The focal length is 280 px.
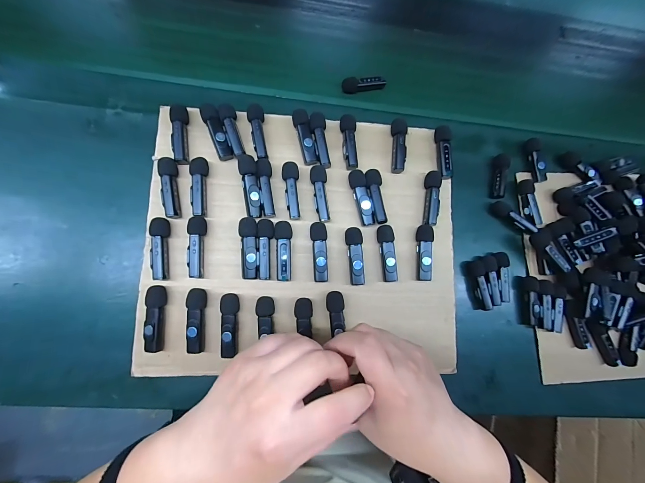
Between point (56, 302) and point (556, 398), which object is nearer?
point (56, 302)

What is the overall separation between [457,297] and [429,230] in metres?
0.119

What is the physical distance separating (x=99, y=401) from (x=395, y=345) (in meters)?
0.343

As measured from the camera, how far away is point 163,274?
28.9 cm

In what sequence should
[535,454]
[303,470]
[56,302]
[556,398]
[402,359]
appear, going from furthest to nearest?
[535,454] → [556,398] → [56,302] → [303,470] → [402,359]

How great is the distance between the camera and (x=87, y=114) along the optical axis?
1.158 ft

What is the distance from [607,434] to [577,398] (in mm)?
295

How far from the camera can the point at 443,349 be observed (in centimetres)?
32.2

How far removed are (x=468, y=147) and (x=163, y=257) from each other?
42.6 centimetres

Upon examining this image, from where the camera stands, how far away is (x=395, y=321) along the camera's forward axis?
0.319 m

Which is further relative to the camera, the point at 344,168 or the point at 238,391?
the point at 344,168

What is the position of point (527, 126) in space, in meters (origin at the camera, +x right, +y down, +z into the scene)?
(0.445, -0.250, 0.606)

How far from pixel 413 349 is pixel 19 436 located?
1.320 metres

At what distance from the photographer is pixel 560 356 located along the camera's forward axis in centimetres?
37.3

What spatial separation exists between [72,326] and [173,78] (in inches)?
13.56

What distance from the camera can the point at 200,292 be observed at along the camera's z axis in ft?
0.959

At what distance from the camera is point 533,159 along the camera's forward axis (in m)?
0.404

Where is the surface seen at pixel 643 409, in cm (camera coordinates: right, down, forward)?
(41.5, 21.7, 36.0)

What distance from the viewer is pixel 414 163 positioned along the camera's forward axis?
346 mm

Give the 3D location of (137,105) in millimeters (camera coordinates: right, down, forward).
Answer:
(-242, -178, 364)

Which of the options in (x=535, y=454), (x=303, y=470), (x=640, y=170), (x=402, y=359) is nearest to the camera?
(x=402, y=359)

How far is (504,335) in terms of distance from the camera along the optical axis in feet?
1.224

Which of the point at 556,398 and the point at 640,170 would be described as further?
the point at 640,170
